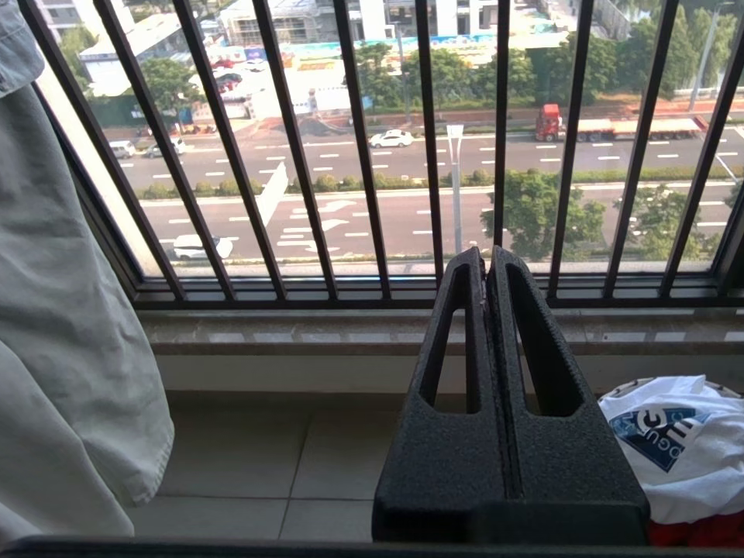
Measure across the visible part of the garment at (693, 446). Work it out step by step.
True span ≈ 23.9 cm
Endpoints: (662, 377), (723, 513)
Span in pixels = √((723 − 662)² + (513 − 377)²) = 149 px
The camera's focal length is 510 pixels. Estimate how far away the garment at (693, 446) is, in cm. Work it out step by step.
Depth = focal length × true span ÷ span in pixels = 510 × 23.9 ÷ 149 = 81.8 cm
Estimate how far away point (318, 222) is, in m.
1.058
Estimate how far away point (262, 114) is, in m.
0.925
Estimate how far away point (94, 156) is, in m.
0.999
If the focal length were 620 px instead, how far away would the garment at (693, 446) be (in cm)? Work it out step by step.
Depth = focal length × true span ÷ span in pixels = 620 × 23.9 ÷ 149 = 99.4 cm
